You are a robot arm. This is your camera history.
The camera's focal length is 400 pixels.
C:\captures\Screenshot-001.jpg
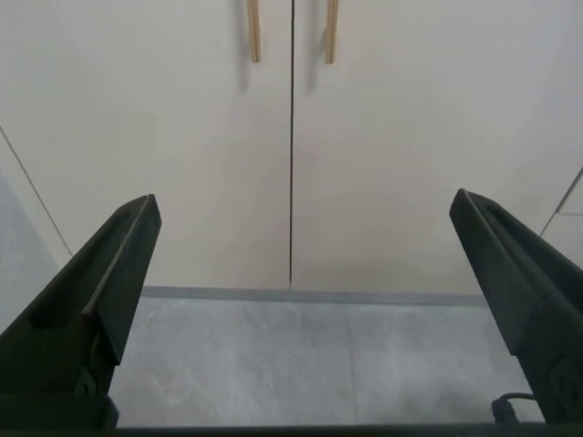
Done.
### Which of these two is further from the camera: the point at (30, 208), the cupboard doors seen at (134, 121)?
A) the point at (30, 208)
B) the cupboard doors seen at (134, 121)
A)

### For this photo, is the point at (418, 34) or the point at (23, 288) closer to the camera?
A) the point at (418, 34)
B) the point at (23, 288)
A)

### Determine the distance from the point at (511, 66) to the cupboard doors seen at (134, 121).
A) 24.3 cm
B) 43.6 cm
B)

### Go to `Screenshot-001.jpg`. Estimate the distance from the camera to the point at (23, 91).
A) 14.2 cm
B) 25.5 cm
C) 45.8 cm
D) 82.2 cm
C)

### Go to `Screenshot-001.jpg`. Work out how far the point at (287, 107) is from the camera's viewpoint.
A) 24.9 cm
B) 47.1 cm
B)

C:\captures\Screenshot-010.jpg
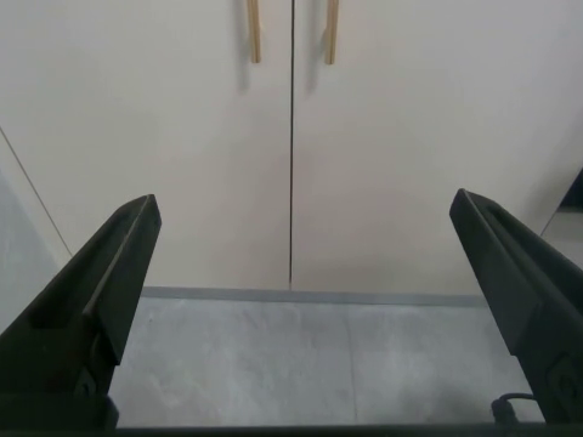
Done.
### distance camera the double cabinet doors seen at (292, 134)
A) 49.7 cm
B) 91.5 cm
A)

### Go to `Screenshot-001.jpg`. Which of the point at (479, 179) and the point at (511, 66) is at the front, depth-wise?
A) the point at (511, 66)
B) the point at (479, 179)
A)

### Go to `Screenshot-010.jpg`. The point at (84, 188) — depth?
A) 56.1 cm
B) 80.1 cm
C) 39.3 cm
A)

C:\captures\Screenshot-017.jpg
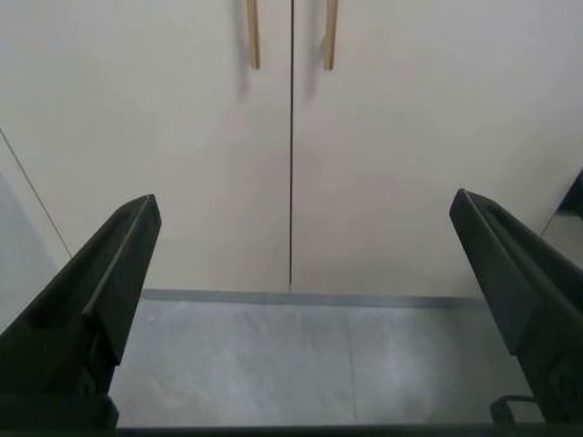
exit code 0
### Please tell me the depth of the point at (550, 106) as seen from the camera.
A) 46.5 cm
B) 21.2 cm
A)

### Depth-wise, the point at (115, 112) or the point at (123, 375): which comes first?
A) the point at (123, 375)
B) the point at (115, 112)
B)

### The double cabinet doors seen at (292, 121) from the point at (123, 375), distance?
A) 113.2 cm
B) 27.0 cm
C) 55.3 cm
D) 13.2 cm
C)

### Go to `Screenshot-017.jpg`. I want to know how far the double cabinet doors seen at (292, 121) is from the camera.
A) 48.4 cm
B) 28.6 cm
A)

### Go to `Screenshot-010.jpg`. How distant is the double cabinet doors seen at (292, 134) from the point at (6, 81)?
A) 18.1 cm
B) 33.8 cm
B)

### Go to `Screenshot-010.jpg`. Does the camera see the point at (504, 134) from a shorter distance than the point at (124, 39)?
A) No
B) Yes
A)

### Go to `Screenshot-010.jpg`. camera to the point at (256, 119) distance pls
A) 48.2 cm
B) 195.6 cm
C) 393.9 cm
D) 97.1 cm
A)

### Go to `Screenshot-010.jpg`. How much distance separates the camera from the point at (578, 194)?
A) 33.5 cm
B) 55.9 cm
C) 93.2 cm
B)

